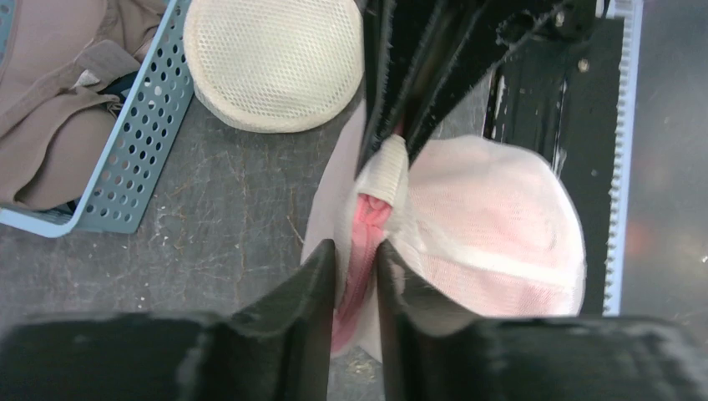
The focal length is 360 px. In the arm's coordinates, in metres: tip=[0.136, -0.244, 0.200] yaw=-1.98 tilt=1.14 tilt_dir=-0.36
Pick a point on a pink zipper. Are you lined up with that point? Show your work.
Pink zipper: at (372, 213)
Going straight down, the gripper lands at: (354, 246)
Offset right in the picture: about 0.009 m
Offset up in the picture: about 0.009 m
Picture right, in the arm's axes = (cos(yaw), sin(yaw)) = (cos(-1.98), sin(-1.98)) = (-0.398, -0.917)
Picture up, in the arm's axes = (-sin(yaw), cos(yaw)) = (0.917, -0.398)
Move = offset right * picture right + offset up * picture up = 0.009 * (-0.398, -0.917) + 0.009 * (0.917, -0.398) = (0.005, -0.012) m
New position = tip + move = (0.136, -0.244) + (0.005, -0.012) = (0.141, -0.256) m
Distance to move = sqrt(0.005^2 + (-0.012)^2) = 0.013 m
Lined up (within 0.02 m)? 0.013 < 0.02, so yes
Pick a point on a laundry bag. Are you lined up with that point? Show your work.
Laundry bag: at (472, 212)
Going straight down, the gripper lands at: (354, 246)
Offset right in the picture: about 0.056 m
Offset up in the picture: about 0.020 m
Picture right, in the arm's axes = (cos(yaw), sin(yaw)) = (cos(-1.98), sin(-1.98)) = (-0.398, -0.917)
Picture up, in the arm's axes = (-sin(yaw), cos(yaw)) = (0.917, -0.398)
Move = offset right * picture right + offset up * picture up = 0.056 * (-0.398, -0.917) + 0.020 * (0.917, -0.398) = (-0.004, -0.059) m
New position = tip + move = (0.136, -0.244) + (-0.004, -0.059) = (0.132, -0.303) m
Distance to move = sqrt((-0.004)^2 + (-0.059)^2) = 0.059 m
Lined up (within 0.02 m)? 0.059 >= 0.02, so no
